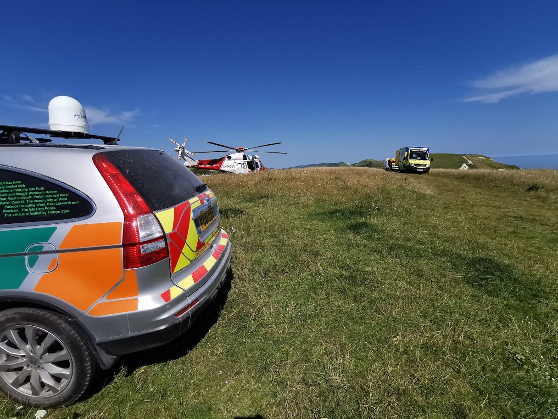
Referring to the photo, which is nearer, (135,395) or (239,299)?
(135,395)

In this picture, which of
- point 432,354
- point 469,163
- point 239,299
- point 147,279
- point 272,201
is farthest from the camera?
point 469,163

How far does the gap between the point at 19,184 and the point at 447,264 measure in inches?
212

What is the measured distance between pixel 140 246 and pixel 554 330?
4.11 m

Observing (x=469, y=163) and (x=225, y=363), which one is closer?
(x=225, y=363)

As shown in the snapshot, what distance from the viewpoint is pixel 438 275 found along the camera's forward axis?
3742mm

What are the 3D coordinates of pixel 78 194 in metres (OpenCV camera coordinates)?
(-1.51, -0.12, 1.83)

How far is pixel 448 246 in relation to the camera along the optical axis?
15.8ft

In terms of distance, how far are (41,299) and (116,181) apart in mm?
972

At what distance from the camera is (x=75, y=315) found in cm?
177

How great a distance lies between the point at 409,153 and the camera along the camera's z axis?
24266 millimetres

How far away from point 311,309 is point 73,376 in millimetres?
2313

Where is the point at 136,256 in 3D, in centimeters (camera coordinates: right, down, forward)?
(-105, 35, 180)

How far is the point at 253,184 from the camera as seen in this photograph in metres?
12.5

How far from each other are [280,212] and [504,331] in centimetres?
580

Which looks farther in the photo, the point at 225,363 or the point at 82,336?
the point at 225,363

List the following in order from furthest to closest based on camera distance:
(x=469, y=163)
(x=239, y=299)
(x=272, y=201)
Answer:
(x=469, y=163), (x=272, y=201), (x=239, y=299)

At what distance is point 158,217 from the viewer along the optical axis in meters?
1.95

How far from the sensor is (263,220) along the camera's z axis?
6645 mm

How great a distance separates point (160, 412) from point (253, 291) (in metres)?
1.70

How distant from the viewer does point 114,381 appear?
84.7 inches

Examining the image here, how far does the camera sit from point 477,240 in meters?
5.06

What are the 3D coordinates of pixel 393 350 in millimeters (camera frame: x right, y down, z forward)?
(1113, 1378, 2389)
